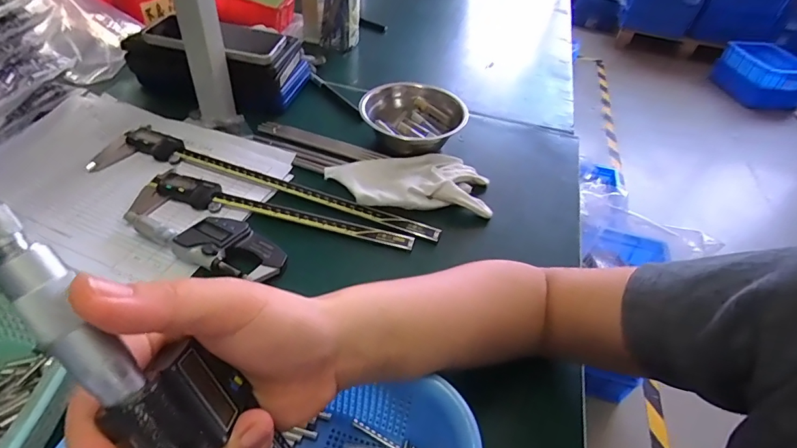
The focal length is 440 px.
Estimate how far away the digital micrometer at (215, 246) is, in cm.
41.5
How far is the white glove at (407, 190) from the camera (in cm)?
49.8
